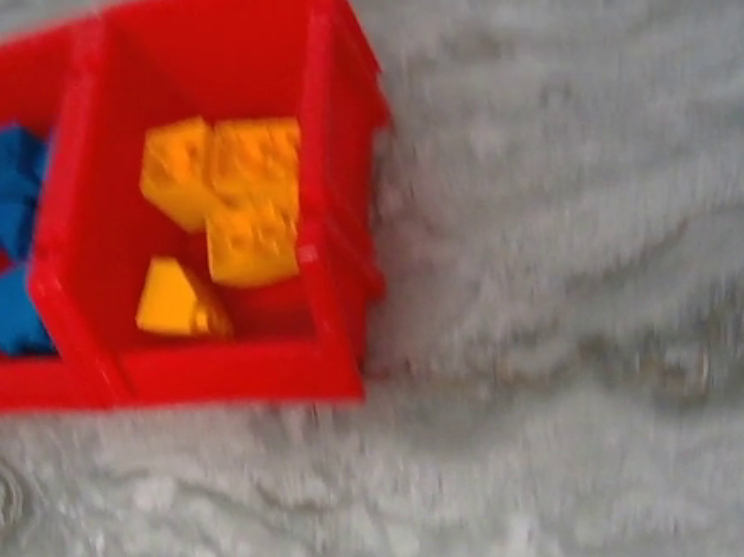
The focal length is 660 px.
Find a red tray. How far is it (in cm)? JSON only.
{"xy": [260, 41], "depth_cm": 30.1}
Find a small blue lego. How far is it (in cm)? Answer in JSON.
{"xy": [5, 218], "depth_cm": 35.0}
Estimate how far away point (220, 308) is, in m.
0.302
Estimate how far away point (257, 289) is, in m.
0.318
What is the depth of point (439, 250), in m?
0.294
